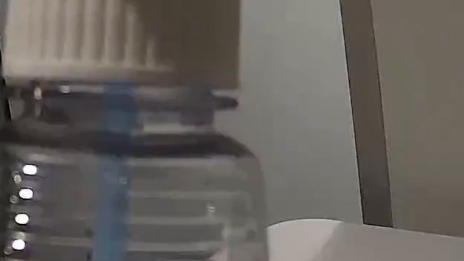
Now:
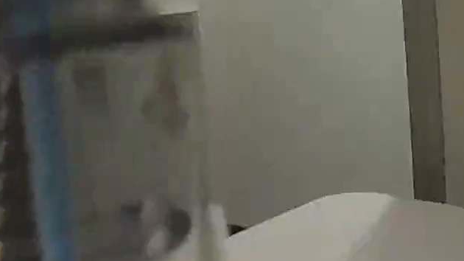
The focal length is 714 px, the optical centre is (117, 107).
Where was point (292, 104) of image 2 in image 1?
[256, 127]
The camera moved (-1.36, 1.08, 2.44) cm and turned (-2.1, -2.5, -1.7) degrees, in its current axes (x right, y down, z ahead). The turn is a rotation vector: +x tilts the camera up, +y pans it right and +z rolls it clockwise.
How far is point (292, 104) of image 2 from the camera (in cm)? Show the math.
In image 1: (256, 127)
Lens distortion: small
Corrected for the turn = (256, 127) rotated by (2.1, 2.5, 1.7) degrees = (288, 106)
Parallax in x = 288 − 292 = -4 px, too small to triangulate
Depth by eye ≈ 292.0 cm
